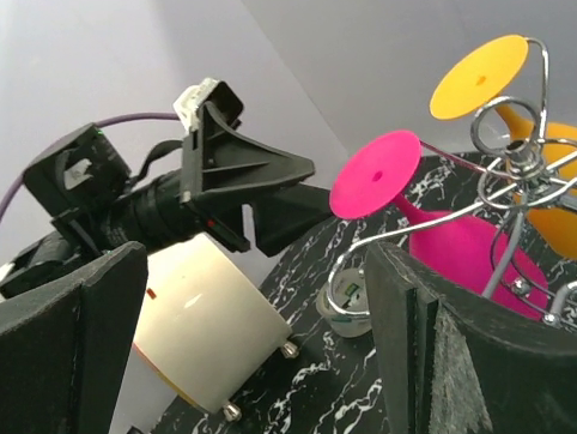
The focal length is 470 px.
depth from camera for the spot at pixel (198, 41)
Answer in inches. Approx. 35.3 inches
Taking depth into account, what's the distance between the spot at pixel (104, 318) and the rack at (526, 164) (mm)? Approx. 221 millimeters
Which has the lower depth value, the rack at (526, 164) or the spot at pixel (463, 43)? The rack at (526, 164)
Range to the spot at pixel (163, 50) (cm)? Approx. 85.6 centimeters
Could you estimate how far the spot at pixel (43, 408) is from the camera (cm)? Approx. 8.0 centimeters
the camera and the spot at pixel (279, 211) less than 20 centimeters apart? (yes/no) No
